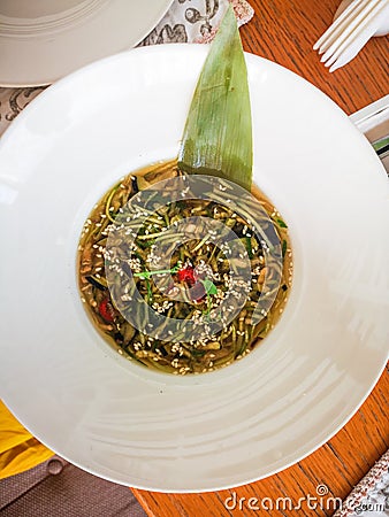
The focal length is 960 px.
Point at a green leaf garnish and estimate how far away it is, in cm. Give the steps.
Location: (220, 112)
Endpoints: (218, 176), (229, 6)
Apparent size = √((229 − 218)² + (176 − 6)²) = 170 px
Physical size ≈ 11.0 cm
Depth = focal length × physical size ÷ apparent size = 960 × 11.0 ÷ 170 = 62.1 cm
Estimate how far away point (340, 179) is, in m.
0.61
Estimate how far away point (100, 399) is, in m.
0.60
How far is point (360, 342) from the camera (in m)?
0.59
